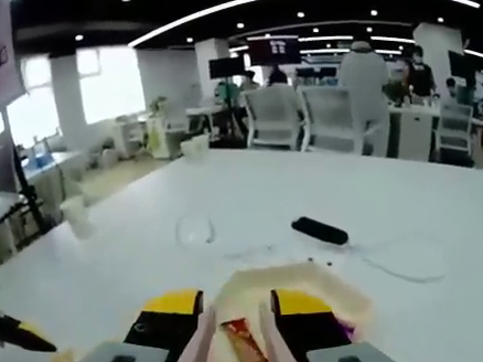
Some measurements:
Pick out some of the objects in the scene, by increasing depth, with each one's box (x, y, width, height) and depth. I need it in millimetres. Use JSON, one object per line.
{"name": "black oblong device", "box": [291, 216, 57, 29], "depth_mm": 400}
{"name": "white paper cup", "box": [60, 195, 35, 44], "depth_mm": 502}
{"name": "white office chair", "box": [298, 86, 91, 71], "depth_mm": 1569}
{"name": "white cabinet", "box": [398, 113, 35, 48], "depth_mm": 1876}
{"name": "white office chair", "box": [242, 85, 58, 65], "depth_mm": 2025}
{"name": "computer monitor", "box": [247, 35, 54, 31], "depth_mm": 2339}
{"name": "computer monitor", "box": [208, 57, 37, 22], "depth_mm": 3528}
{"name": "white cabinet", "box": [147, 116, 37, 43], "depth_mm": 3620}
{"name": "white office chair", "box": [159, 99, 31, 35], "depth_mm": 3662}

